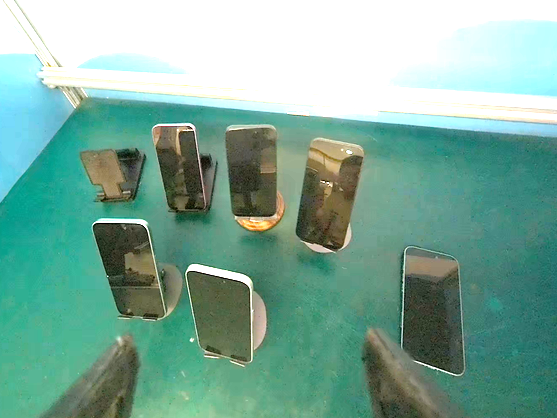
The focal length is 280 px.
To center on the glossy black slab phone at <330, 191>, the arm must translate right.
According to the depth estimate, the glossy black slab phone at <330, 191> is 38.9 cm from the camera.
